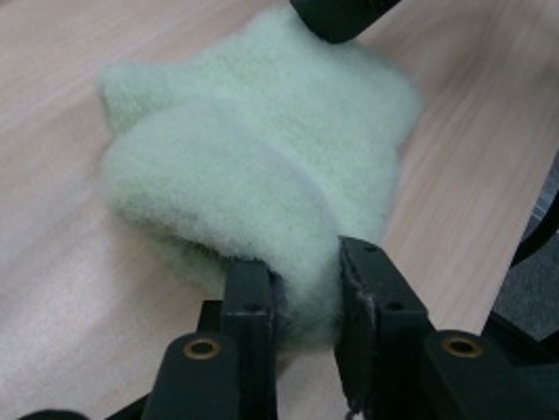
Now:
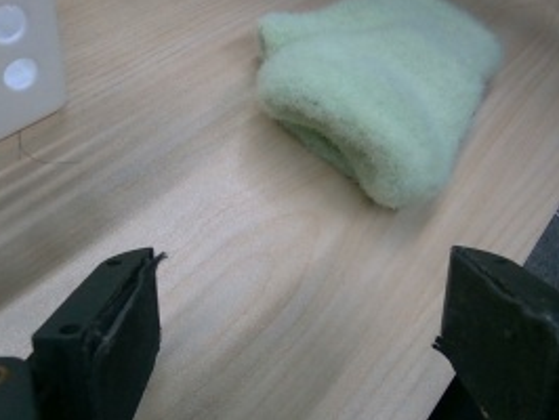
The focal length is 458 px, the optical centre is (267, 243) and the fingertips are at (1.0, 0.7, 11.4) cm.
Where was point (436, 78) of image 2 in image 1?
[341, 169]
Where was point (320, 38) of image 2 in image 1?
[190, 108]
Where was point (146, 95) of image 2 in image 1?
out of view
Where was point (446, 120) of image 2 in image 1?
[356, 234]
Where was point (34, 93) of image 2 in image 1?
out of view
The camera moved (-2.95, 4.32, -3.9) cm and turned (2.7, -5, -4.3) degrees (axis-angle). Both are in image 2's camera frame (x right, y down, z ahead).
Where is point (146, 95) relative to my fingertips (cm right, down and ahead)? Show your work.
Same point in image 1: out of view, so can't triangulate
Depth: about 15.4 cm
Right of the camera = (x - centre x) * depth / focal length = (146 - 267) * 15.4 / 458 = -4.1 cm
Down from the camera = (y - centre y) * depth / focal length = (95 - 243) * 15.4 / 458 = -5.0 cm
Offset = (right, down, depth) - fingertips = (-4.1, -5.0, 15.4) - (1.0, 0.7, 11.4) = (-5.1, -5.7, 4.0) cm
Between the fingers? no
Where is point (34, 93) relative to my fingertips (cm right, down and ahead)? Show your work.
Same point in image 1: out of view, so can't triangulate
Depth: about 12.8 cm
Right of the camera = (x - centre x) * depth / focal length = (34 - 267) * 12.8 / 458 = -6.5 cm
Down from the camera = (y - centre y) * depth / focal length = (93 - 243) * 12.8 / 458 = -4.2 cm
Offset = (right, down, depth) - fingertips = (-6.5, -4.2, 12.8) - (1.0, 0.7, 11.4) = (-7.5, -4.9, 1.4) cm
Between the fingers? no
